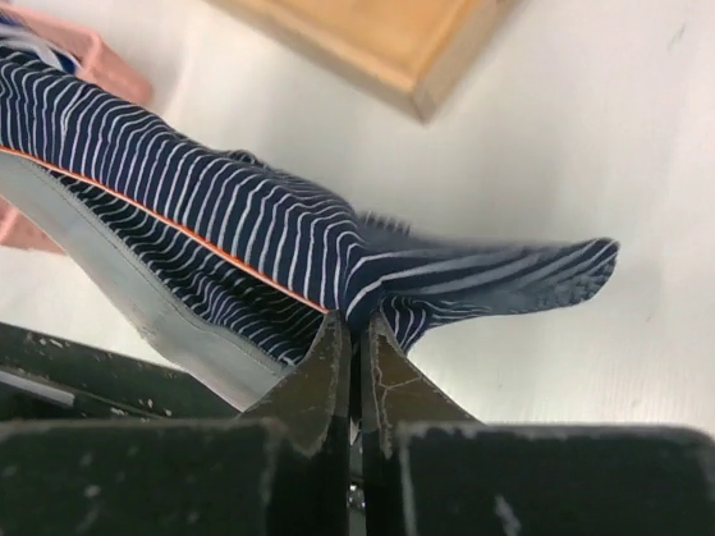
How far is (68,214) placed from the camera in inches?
8.90

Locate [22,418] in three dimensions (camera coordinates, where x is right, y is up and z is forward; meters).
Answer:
(-0.296, -0.133, 0.489)

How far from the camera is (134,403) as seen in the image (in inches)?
19.47

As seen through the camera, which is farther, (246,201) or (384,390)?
(246,201)

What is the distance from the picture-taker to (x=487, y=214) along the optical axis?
40.5 cm

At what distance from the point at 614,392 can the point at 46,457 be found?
37.4cm

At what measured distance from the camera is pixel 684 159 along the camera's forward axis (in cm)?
36.4

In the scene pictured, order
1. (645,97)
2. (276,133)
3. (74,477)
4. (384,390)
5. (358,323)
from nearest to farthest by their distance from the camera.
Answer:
(74,477) → (384,390) → (358,323) → (645,97) → (276,133)

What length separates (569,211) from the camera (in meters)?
0.384

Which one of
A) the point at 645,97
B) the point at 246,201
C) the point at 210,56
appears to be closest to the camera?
the point at 246,201

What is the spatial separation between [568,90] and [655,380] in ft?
0.695

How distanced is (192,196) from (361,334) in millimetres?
82

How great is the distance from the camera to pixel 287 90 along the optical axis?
1.620 ft

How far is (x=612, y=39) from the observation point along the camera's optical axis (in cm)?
39.8

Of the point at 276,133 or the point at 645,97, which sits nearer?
the point at 645,97

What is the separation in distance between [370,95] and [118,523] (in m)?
0.457

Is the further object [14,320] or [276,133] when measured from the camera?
[14,320]

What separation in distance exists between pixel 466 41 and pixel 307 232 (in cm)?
31.0

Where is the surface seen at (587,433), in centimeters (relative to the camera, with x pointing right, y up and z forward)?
(1.4, -1.0, 3.4)

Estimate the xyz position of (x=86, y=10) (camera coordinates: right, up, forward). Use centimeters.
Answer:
(-30.6, 29.0, 61.6)

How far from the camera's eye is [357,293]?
141 millimetres

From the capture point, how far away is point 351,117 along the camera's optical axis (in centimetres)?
46.4
